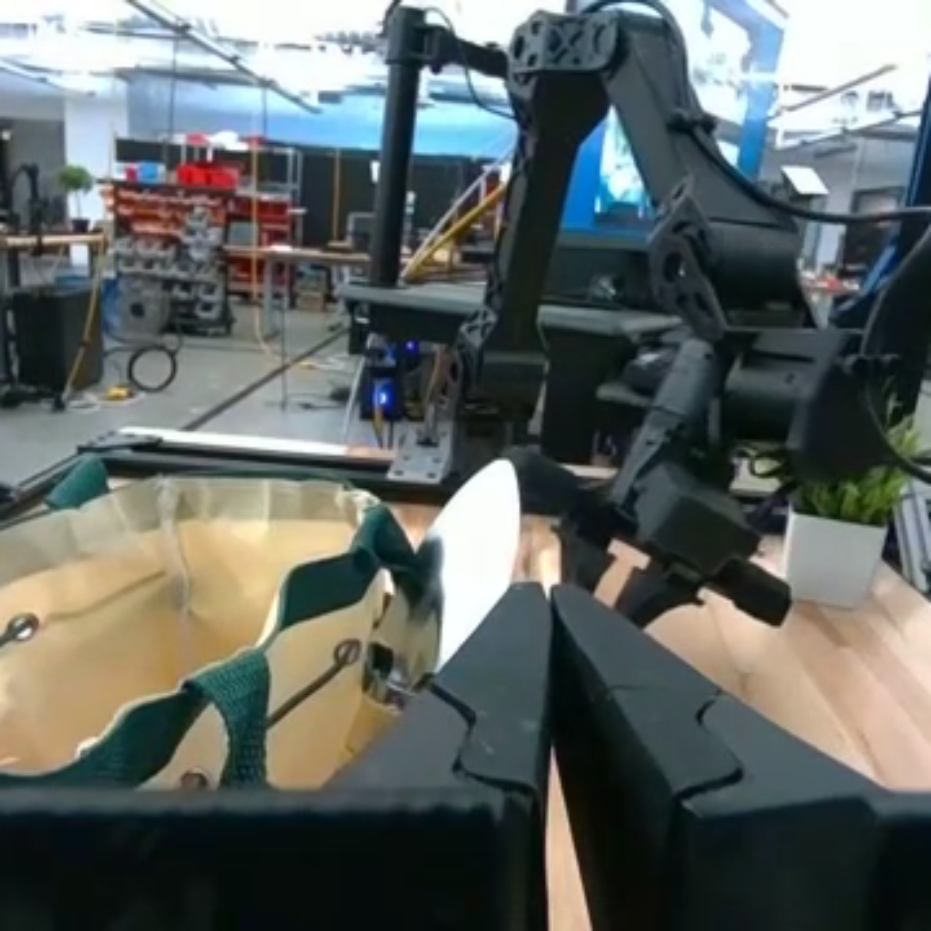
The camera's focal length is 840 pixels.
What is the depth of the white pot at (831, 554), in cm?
47.6
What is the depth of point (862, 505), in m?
0.496
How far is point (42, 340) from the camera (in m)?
3.381
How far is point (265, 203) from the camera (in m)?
3.930
